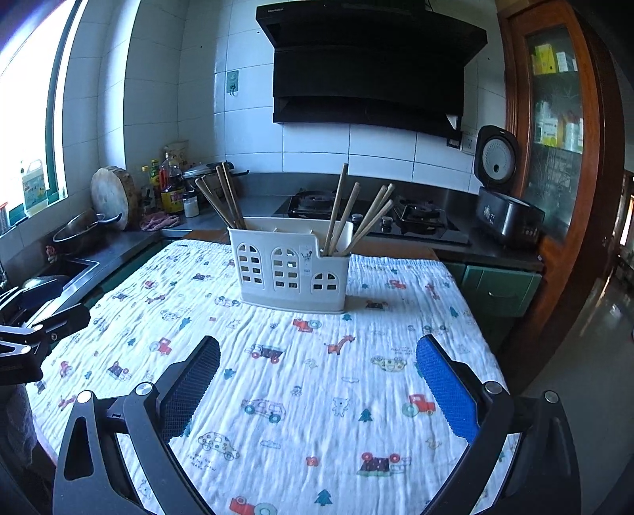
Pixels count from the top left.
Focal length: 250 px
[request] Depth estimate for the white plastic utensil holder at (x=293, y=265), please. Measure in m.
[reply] About 0.368 m
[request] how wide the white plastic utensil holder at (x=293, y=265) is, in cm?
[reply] About 18.5 cm
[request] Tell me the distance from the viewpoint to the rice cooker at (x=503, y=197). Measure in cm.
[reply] About 70.5 cm
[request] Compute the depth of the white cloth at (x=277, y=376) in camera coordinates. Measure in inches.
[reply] About 11.4 in
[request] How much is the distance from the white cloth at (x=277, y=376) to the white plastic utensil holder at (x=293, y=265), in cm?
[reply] About 16.3 cm
